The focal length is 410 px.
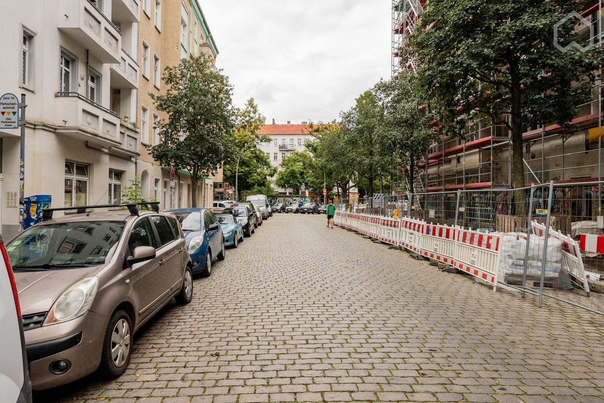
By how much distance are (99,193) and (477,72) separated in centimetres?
1450

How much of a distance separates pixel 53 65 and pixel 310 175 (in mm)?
62520

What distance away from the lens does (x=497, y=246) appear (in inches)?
310

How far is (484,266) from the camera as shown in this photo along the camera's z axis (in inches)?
328

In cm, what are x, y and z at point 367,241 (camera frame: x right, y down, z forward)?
(293, 178, 1850)

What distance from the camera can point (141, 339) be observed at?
16.1 ft

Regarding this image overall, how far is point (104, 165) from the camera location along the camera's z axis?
1614 centimetres

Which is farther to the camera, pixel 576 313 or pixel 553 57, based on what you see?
pixel 553 57

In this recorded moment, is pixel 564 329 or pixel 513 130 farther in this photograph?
pixel 513 130

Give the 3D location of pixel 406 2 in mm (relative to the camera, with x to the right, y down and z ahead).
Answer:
(8459, -16150, 33531)

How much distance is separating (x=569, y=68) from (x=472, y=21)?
3.24 metres

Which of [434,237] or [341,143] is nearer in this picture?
[434,237]

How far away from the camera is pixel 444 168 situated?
93.9ft

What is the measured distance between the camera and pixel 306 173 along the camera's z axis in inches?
3039

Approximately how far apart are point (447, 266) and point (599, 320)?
4.93m

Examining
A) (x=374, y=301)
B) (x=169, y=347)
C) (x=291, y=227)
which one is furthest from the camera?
(x=291, y=227)

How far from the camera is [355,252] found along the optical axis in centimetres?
1389

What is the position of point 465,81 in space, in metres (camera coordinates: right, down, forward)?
(5.58, -4.09, 14.12)

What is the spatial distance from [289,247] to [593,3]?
13.9m

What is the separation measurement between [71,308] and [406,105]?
21748 millimetres

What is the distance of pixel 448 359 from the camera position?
4.20 m

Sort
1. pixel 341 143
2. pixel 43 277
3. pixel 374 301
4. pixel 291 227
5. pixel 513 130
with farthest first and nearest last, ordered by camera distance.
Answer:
pixel 341 143 → pixel 291 227 → pixel 513 130 → pixel 374 301 → pixel 43 277

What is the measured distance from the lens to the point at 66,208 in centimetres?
505
